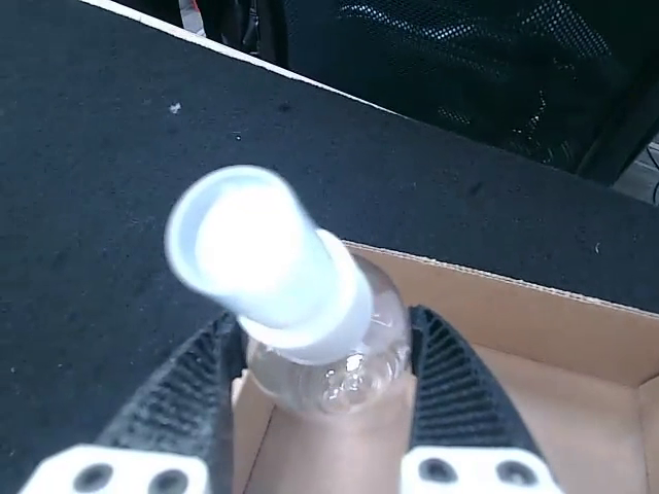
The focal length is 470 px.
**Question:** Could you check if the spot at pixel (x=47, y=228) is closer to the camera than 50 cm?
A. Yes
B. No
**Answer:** A. Yes

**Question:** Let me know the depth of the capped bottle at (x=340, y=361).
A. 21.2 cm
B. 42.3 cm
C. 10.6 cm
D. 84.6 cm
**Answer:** C. 10.6 cm

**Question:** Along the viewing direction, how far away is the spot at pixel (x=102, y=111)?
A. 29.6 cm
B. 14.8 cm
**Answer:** A. 29.6 cm

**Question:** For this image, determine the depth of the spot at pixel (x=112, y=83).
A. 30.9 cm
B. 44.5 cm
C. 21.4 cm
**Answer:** A. 30.9 cm

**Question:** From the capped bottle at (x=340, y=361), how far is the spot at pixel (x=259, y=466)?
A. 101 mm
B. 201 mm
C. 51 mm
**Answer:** A. 101 mm

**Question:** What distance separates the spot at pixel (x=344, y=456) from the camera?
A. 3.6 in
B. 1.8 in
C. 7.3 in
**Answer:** C. 7.3 in

